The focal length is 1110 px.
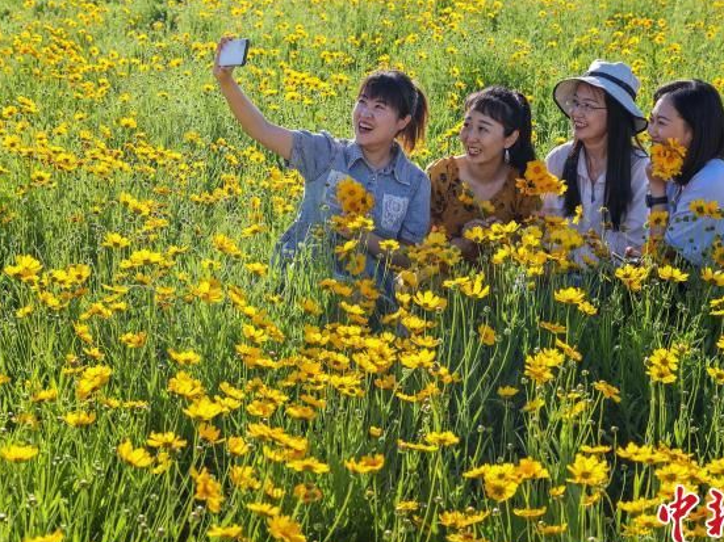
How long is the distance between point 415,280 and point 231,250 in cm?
54

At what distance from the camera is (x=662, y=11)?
29.9 ft

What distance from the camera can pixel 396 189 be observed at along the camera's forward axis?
4.13m

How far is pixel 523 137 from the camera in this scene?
14.0 ft

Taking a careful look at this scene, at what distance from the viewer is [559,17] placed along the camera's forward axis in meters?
8.76

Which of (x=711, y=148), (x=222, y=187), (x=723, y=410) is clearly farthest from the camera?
(x=222, y=187)

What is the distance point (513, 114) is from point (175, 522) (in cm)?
246

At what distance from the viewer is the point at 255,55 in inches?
290

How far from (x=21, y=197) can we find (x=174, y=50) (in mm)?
3779

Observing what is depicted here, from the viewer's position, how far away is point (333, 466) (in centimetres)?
237

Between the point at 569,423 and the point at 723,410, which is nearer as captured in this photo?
the point at 569,423

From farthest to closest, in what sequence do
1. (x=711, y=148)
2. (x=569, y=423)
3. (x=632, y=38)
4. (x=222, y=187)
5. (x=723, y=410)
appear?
(x=632, y=38), (x=222, y=187), (x=711, y=148), (x=723, y=410), (x=569, y=423)

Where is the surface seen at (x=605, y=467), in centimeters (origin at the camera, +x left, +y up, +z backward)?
(-46, -37, -209)

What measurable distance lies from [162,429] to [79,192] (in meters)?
1.92

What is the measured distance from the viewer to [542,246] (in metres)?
3.51

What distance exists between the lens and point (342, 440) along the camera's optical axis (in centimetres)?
243

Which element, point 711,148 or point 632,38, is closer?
point 711,148

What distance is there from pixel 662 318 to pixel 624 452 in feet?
4.68

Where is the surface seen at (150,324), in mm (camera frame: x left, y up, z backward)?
(585, -149, -3066)

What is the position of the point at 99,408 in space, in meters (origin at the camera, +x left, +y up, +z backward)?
(0.61, -0.32, -2.56)

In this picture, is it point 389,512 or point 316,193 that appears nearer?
point 389,512

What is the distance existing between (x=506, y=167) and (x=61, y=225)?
1701mm

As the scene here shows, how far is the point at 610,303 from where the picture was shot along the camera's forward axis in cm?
328
